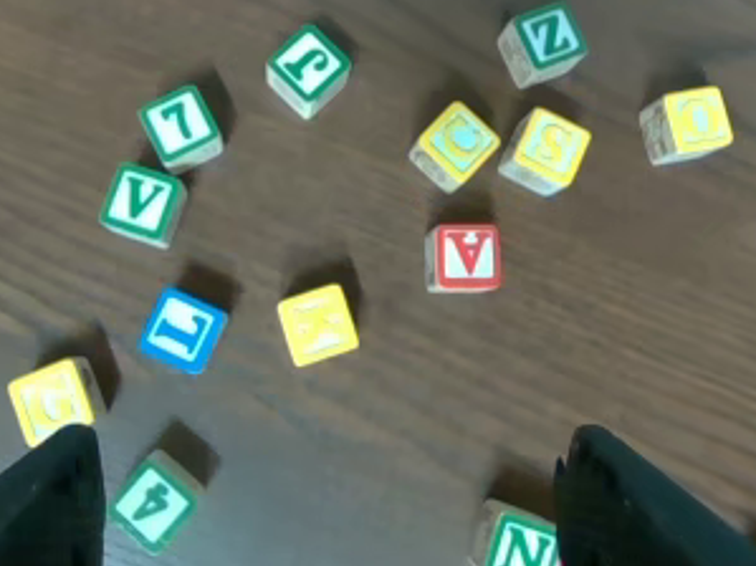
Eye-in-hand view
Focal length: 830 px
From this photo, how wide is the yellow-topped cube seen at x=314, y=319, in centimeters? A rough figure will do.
3 centimeters
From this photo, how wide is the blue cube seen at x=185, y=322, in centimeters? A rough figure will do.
3 centimeters
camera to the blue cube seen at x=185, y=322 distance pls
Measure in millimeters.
367 millimeters
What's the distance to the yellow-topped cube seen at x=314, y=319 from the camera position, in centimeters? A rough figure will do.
37 centimeters
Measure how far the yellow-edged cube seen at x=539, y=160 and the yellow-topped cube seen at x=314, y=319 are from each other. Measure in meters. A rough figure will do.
0.13 meters
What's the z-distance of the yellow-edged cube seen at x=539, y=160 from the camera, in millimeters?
391 millimeters
